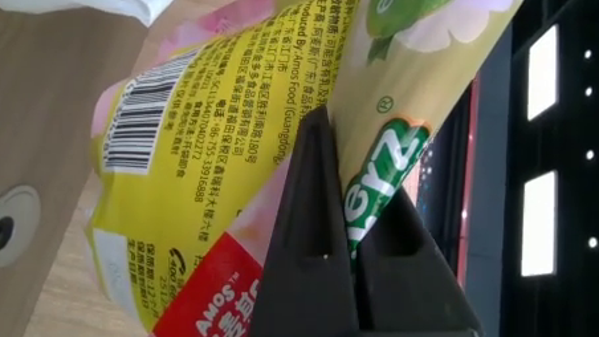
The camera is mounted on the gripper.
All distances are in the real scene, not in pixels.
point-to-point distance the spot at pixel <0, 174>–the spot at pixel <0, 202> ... 2 centimetres
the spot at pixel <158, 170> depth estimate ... 14 centimetres
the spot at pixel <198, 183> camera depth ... 13 centimetres
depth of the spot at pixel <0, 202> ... 29 centimetres
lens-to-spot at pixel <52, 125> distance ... 32 centimetres
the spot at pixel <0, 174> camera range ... 28 centimetres
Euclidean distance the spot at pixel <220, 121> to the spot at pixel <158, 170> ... 3 centimetres
